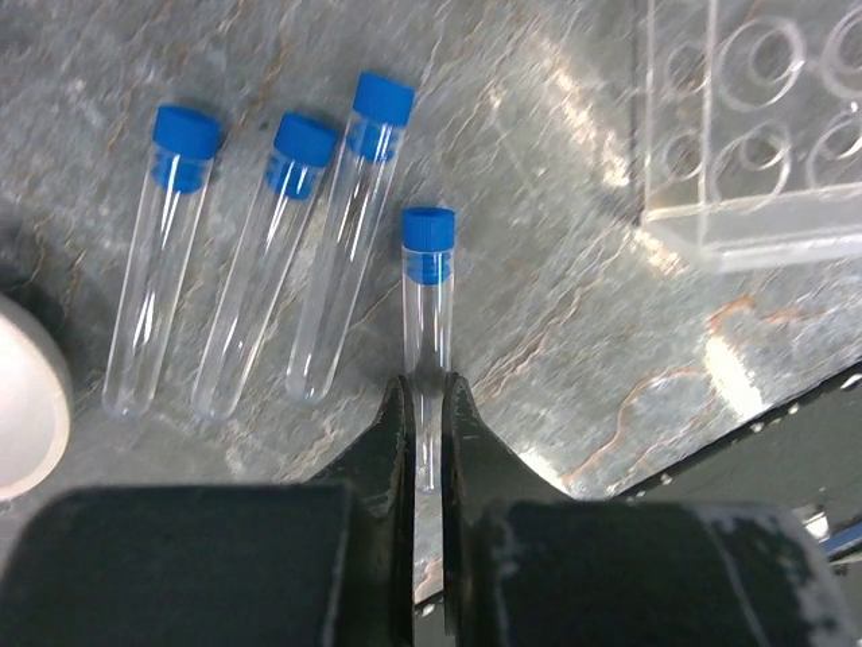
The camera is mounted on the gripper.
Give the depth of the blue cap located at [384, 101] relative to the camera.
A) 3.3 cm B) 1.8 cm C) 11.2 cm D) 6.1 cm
C)
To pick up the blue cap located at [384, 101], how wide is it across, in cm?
1.2 cm
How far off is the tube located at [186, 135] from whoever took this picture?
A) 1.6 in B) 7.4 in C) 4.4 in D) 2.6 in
C)
